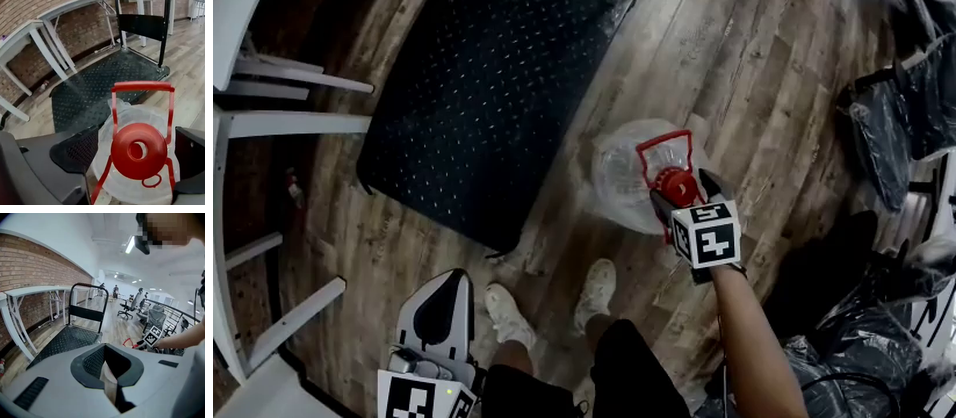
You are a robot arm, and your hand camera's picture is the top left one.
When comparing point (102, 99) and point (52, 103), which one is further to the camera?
point (52, 103)

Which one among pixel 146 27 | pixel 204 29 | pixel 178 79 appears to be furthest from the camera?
pixel 204 29

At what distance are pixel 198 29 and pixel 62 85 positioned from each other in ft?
9.10

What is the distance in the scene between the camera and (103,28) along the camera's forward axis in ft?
3.77

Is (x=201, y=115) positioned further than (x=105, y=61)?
No

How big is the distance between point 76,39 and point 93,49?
31.2 cm

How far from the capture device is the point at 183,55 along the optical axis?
678 mm

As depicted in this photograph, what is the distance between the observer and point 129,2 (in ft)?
2.88

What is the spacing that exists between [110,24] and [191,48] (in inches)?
51.32

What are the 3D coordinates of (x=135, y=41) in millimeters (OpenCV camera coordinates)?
(474, -992, 1183)

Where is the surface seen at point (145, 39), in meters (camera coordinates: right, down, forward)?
(0.546, -0.876, 0.942)

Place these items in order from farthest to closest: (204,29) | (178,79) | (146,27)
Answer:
(204,29), (178,79), (146,27)

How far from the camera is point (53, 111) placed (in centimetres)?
69.6

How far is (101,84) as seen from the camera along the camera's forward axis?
0.65 meters

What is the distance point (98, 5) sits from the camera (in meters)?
0.86

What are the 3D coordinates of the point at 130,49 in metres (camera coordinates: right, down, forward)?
(0.254, -0.538, 0.777)

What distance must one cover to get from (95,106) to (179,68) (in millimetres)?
861

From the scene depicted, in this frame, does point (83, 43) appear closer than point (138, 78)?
No

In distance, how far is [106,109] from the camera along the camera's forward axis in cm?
53.0

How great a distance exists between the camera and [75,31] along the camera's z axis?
1.07 meters

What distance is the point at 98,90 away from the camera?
2.082ft

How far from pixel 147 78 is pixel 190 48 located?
1.03 meters

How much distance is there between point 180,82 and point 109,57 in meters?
0.71
